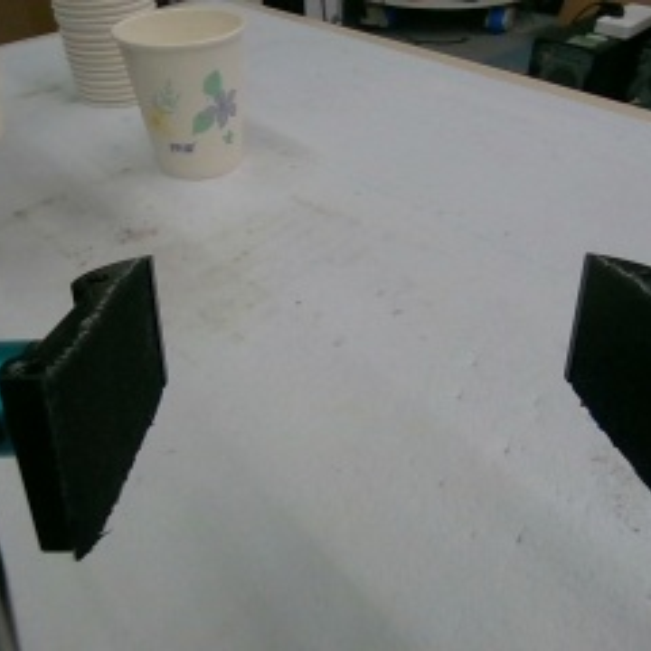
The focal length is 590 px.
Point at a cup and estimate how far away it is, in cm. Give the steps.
Position in the image: (191, 71)
Edges: (136, 92), (242, 92)
Size in the image = 242 - 136 = 106 px
Physical size ~ 5.8 cm
Depth = focal length * physical size / size in the image = 590 * 5.8 / 106 = 32.3 cm
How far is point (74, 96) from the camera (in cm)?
46.0
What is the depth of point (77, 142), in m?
0.40
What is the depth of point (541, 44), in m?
1.46
